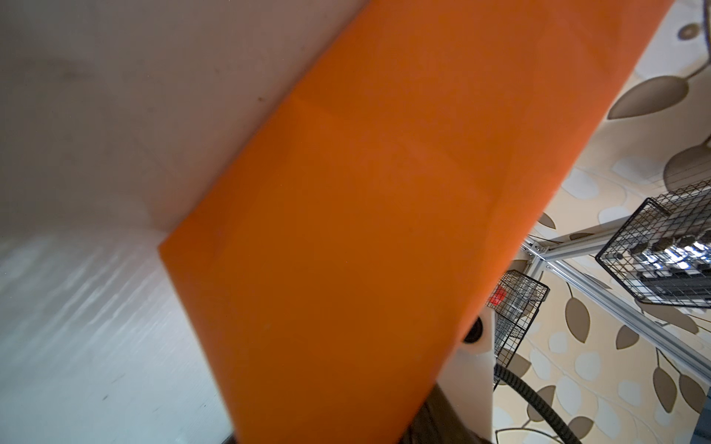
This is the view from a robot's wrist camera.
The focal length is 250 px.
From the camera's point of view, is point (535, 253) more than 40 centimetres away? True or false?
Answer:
true
